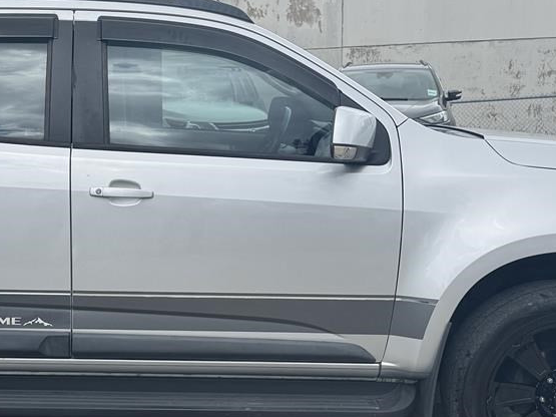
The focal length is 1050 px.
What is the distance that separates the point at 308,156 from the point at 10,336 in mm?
1312

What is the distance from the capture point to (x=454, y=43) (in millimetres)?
22020

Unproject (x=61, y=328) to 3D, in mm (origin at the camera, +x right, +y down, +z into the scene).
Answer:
(-815, 452, 3904)

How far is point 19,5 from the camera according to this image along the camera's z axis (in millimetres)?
4048

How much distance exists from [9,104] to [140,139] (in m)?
0.52

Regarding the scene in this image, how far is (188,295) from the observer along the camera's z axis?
3.92 m

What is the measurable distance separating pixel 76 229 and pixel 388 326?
122 centimetres

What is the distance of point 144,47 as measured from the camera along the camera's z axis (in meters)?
4.07

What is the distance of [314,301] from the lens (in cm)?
400

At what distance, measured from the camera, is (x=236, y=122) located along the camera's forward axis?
13.3 feet

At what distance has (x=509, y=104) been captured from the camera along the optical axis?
70.5 feet

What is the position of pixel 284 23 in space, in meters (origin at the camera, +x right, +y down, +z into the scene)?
(0.10, -4.14, 24.10)

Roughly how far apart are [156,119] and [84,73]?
33 centimetres

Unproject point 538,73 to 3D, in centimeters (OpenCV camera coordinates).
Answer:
(500, -260, 2152)

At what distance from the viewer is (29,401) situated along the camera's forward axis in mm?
3905

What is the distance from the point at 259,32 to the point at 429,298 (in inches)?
47.7

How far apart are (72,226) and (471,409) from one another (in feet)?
5.36

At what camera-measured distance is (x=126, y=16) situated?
410 centimetres
